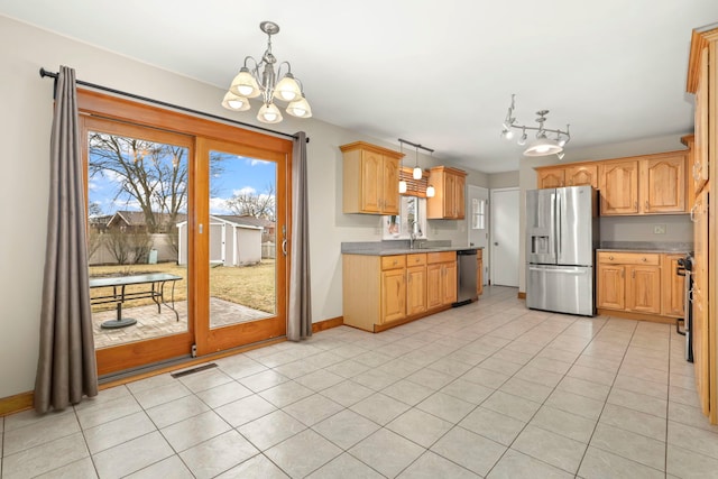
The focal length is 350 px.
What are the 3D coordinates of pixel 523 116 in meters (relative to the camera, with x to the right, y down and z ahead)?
(1.93, -1.45, 4.08)

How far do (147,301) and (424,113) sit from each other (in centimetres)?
345

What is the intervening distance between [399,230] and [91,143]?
4.02 meters

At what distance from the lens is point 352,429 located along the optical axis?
2.07m

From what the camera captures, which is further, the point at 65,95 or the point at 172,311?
the point at 172,311

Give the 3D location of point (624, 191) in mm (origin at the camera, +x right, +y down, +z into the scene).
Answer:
(3802, -691, 4984)

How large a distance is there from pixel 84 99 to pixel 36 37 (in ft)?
1.42

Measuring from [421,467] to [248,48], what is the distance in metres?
2.96

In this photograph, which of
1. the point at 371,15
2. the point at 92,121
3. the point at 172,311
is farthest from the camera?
the point at 172,311

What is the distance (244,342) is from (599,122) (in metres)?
4.92

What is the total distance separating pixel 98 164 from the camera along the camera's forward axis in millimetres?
2713

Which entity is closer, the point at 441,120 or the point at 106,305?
the point at 106,305

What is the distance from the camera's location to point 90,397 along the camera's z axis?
2443 millimetres

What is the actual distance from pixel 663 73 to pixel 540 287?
3.03m

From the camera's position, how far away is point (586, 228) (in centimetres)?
478

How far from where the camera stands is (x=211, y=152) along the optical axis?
3.31 meters

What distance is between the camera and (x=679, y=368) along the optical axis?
2.98 metres

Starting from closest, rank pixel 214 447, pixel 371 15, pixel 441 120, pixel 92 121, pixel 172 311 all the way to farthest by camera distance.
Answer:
pixel 214 447 → pixel 371 15 → pixel 92 121 → pixel 172 311 → pixel 441 120

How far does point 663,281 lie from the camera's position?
4469 mm

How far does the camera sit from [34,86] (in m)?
2.36

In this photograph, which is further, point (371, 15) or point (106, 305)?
point (106, 305)

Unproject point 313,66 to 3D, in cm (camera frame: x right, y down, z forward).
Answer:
(-38, -145, 292)

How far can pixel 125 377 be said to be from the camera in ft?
8.95
